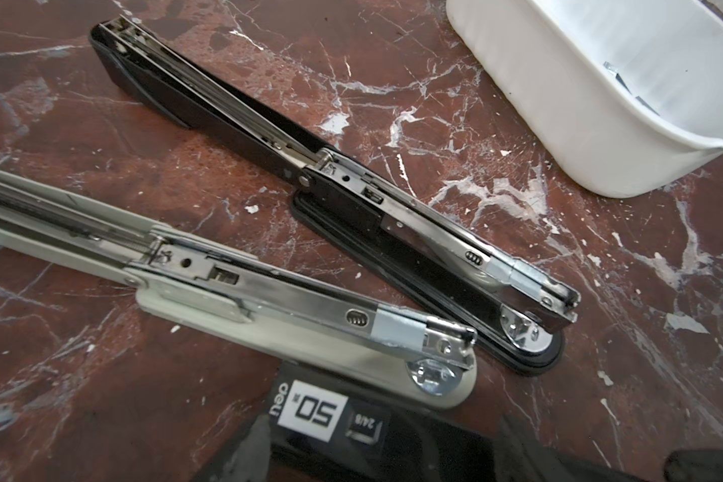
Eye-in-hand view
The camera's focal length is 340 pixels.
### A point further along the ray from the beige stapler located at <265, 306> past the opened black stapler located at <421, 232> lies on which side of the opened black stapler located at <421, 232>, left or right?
Right

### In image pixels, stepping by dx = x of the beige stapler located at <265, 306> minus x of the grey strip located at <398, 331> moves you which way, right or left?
Left

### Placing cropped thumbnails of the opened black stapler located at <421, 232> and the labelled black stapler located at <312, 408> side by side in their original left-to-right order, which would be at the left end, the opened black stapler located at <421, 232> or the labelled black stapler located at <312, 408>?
The labelled black stapler

